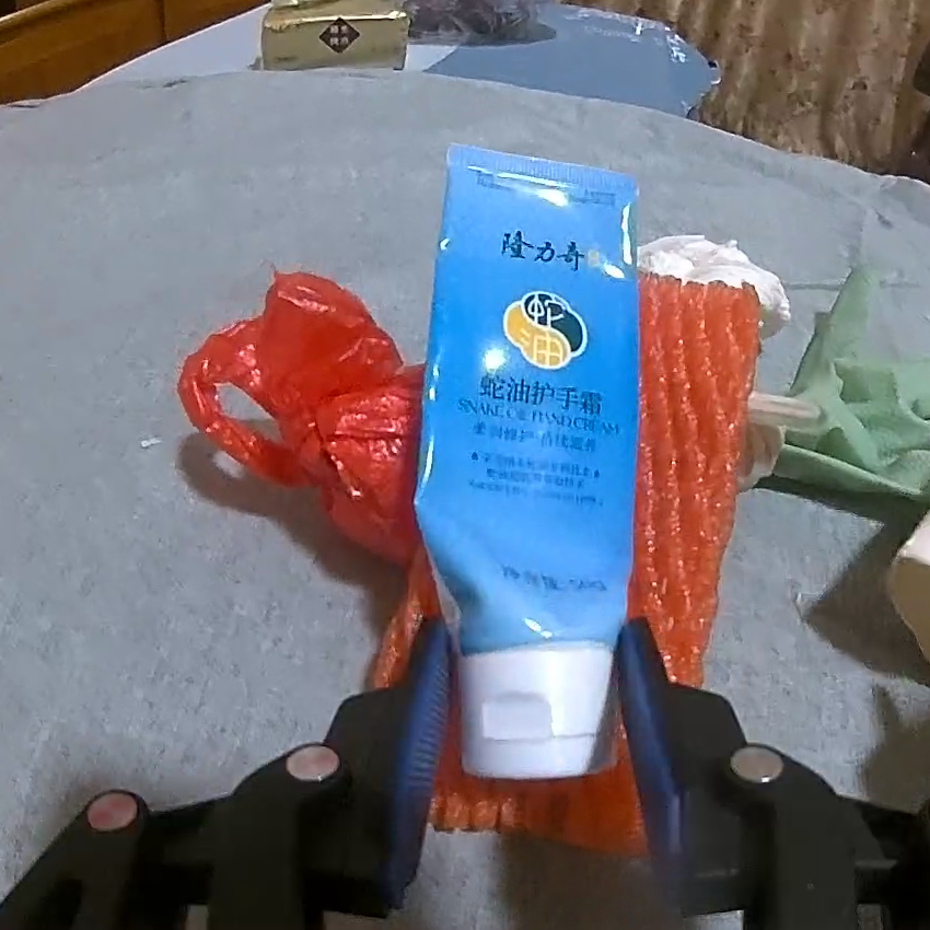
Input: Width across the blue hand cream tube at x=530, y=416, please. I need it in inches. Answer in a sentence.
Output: The blue hand cream tube at x=530, y=416 is roughly 1.6 in across.
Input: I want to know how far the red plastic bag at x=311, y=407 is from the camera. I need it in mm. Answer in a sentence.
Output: From where the picture was taken, the red plastic bag at x=311, y=407 is about 138 mm away.
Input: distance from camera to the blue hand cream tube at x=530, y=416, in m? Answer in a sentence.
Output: From where the picture was taken, the blue hand cream tube at x=530, y=416 is about 0.128 m away.
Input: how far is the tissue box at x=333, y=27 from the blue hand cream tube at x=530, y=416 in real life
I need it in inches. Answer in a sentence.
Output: The tissue box at x=333, y=27 lies at a distance from the blue hand cream tube at x=530, y=416 of about 18.6 in.
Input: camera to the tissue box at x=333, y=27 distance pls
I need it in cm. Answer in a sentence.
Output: The z-distance from the camera to the tissue box at x=333, y=27 is 42.0 cm.
